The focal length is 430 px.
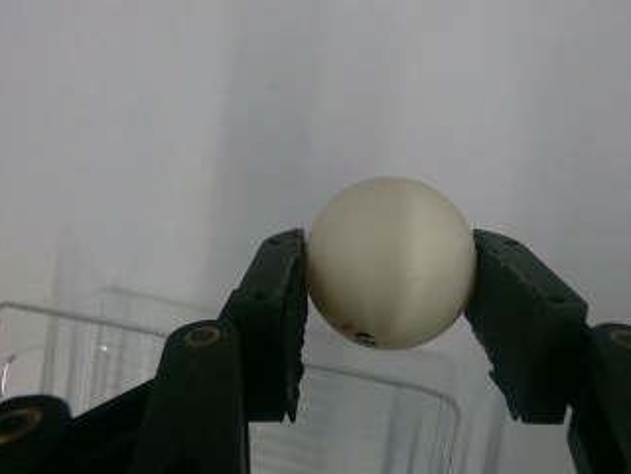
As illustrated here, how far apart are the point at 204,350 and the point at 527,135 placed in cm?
24.1

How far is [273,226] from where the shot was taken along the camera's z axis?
0.290 meters

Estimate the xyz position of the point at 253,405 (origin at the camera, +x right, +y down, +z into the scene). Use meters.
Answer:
(-0.010, 0.028, 0.073)

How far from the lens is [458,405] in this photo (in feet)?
0.851

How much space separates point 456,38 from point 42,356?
1.232 ft

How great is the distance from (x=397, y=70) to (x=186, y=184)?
0.162 m

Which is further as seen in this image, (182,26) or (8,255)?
(8,255)

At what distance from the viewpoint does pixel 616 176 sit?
0.231 metres

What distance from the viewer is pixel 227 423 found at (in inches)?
1.98

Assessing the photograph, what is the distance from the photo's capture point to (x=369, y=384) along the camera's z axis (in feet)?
0.897

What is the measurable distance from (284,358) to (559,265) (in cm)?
22.6

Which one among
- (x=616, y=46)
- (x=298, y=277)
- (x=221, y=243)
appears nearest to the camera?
(x=298, y=277)

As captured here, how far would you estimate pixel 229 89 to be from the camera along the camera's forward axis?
0.296 metres

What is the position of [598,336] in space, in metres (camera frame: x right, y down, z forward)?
(0.043, 0.015, 0.062)

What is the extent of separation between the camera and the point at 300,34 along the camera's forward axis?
28.1cm

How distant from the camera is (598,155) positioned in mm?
233

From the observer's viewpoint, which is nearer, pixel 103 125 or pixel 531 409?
pixel 531 409

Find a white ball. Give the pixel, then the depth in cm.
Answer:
(391, 263), 7.5 cm
